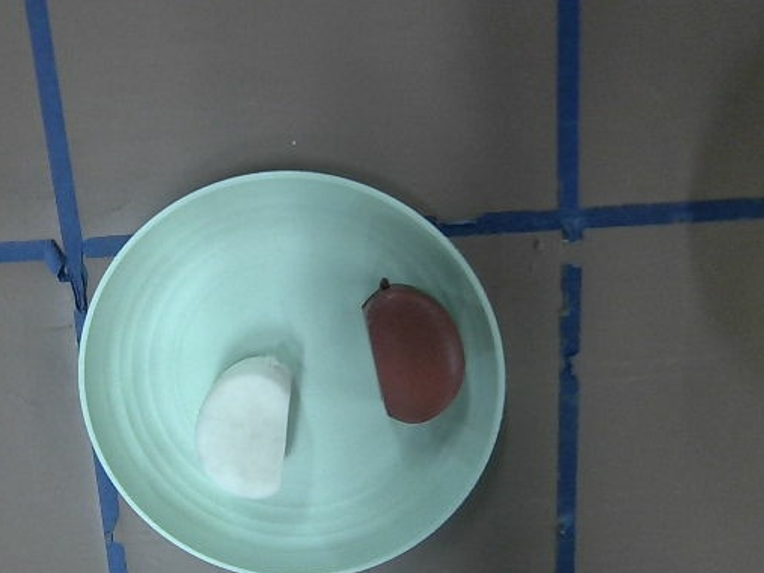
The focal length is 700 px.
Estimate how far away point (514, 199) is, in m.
0.33
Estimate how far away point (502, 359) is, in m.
0.32
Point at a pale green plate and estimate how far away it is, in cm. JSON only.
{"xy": [262, 263], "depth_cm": 33.8}
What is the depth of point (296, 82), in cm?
32.1
